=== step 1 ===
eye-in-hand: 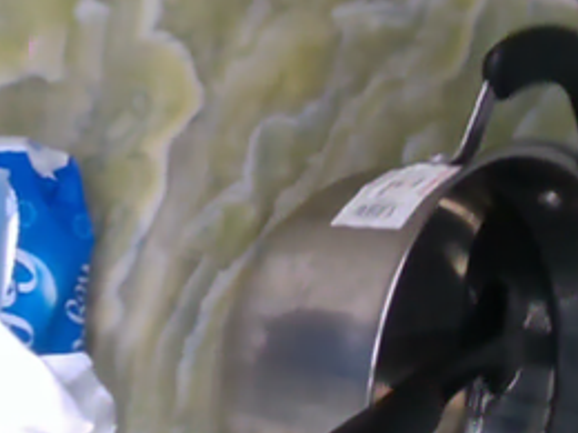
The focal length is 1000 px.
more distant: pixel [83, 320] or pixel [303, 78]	pixel [303, 78]
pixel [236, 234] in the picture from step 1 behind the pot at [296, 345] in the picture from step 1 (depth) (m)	0.081
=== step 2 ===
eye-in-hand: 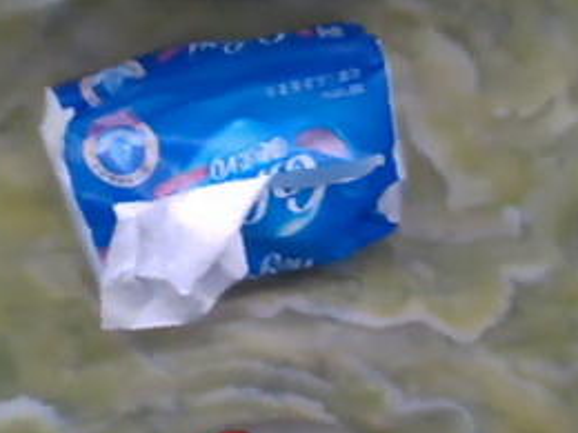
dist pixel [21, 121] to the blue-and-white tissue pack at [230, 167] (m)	0.111
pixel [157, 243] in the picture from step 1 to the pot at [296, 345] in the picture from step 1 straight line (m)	0.090
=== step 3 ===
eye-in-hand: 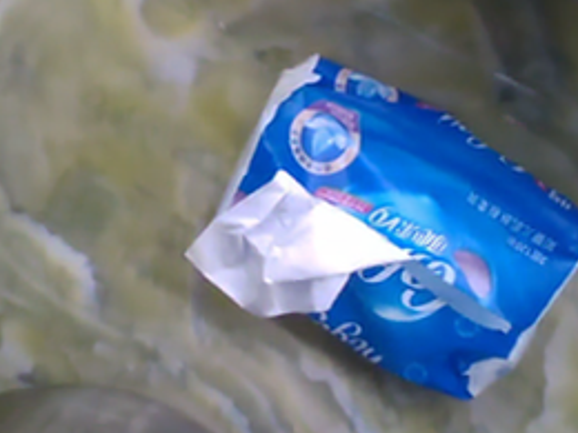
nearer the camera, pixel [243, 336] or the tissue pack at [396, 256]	tissue pack at [396, 256]
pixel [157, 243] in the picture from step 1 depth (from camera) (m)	0.468
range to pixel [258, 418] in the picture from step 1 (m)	0.437
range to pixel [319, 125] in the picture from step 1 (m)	0.542
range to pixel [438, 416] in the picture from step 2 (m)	0.526
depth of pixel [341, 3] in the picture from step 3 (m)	0.452
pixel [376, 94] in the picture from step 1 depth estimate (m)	0.573
